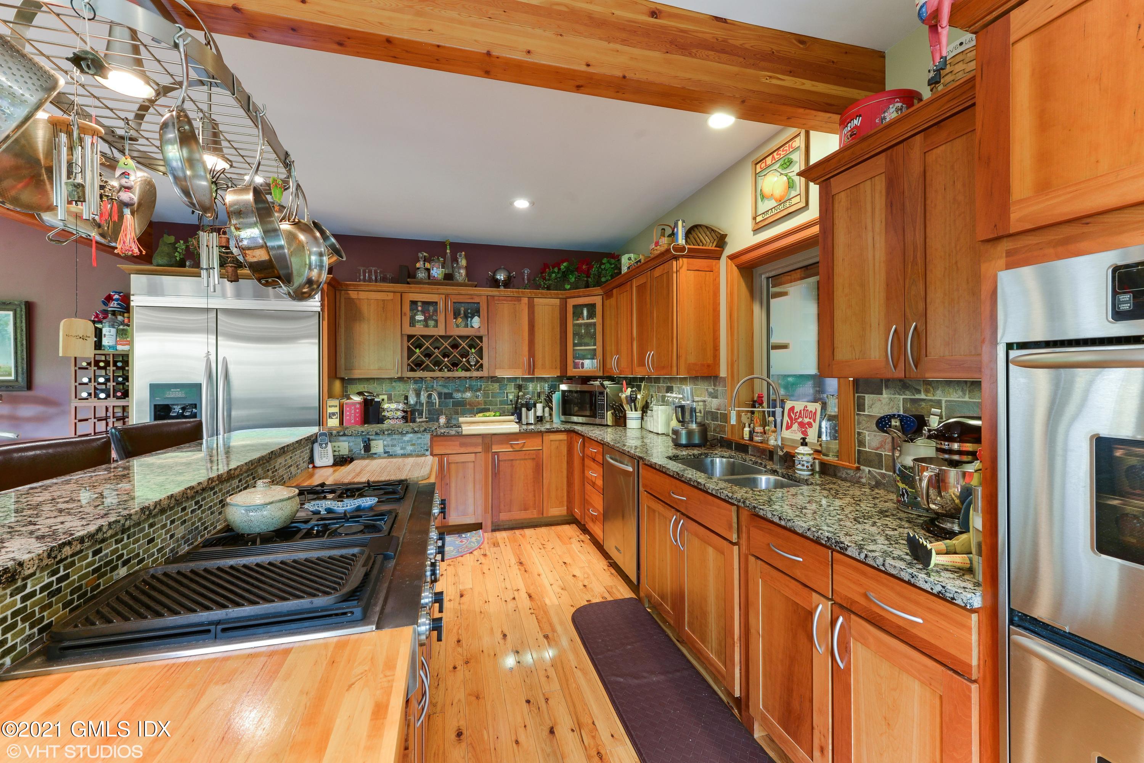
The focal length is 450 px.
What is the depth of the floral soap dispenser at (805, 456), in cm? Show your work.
Edge pixels: (804, 436), (804, 475)
Actual size ≈ 17.0 cm
Size in the image = 475 − 436 = 39 px
Depth = focal length × actual size ÷ size in the image = 450 × 17.0 ÷ 39 = 196.2 cm
